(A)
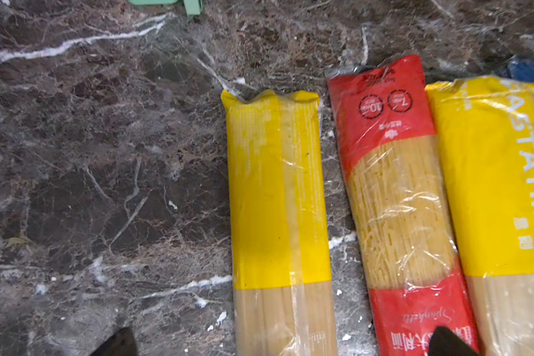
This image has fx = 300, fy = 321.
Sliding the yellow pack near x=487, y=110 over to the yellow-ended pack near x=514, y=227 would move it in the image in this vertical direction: down.
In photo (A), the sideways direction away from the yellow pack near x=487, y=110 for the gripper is left.
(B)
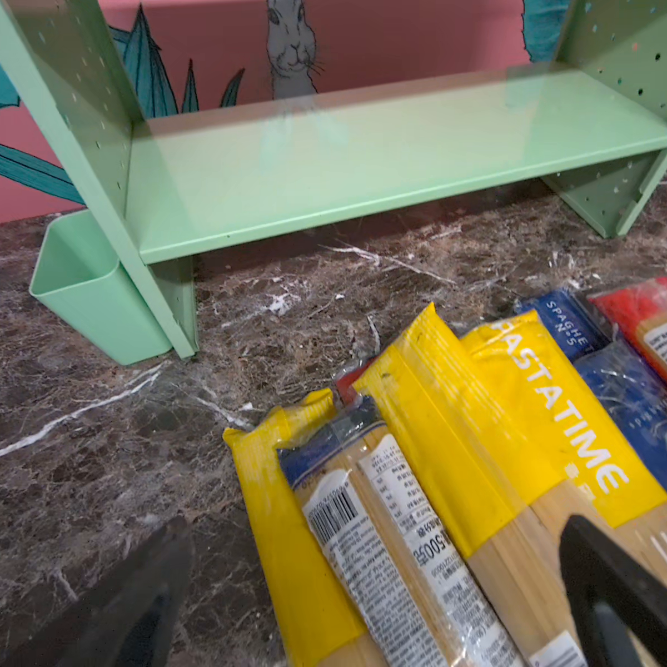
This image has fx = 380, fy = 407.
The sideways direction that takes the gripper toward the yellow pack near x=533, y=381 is right.
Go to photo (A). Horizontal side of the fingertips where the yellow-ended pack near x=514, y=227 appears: right
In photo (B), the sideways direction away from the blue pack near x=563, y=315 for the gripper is left.
